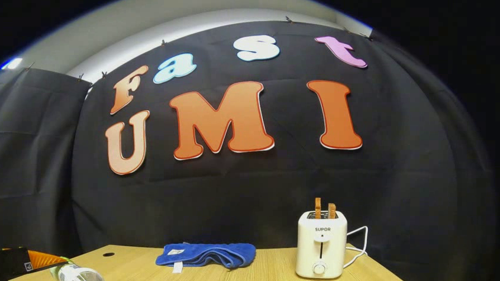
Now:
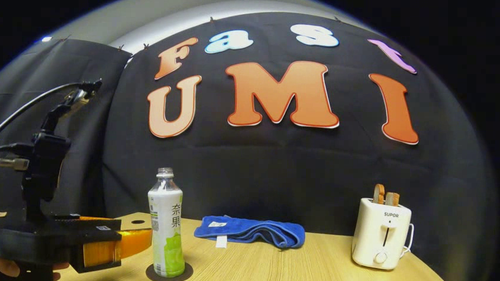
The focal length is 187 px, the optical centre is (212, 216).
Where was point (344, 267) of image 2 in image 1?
[287, 280]
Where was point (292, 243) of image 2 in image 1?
[239, 263]
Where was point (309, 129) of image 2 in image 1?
[247, 154]
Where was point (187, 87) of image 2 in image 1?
[138, 123]
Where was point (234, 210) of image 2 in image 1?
[191, 237]
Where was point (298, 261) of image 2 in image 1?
[242, 279]
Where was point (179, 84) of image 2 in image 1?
[131, 120]
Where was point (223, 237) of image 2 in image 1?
[179, 263]
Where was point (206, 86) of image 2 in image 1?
[155, 119]
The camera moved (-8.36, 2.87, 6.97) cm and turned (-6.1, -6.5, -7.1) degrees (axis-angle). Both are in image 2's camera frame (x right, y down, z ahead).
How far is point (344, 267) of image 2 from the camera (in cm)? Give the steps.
Same point in image 1: (287, 280)
Lens distortion: too large to triangulate
Depth: about 31.3 cm
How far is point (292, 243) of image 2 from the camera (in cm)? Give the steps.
Same point in image 1: (239, 263)
Lens distortion: too large to triangulate
Depth: about 44.0 cm
